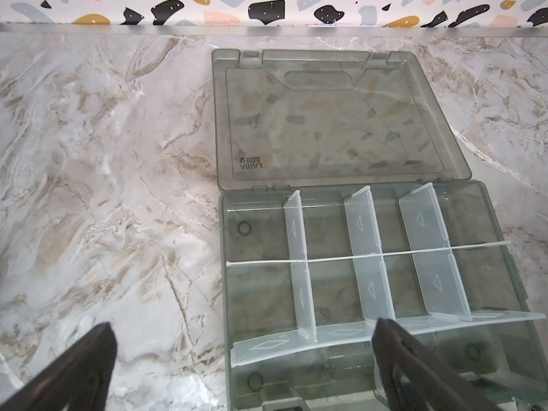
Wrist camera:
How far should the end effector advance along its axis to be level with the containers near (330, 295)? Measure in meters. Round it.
0.15 m
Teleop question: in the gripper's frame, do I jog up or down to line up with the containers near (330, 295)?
down
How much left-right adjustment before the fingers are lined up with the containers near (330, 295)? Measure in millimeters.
94 mm to the right
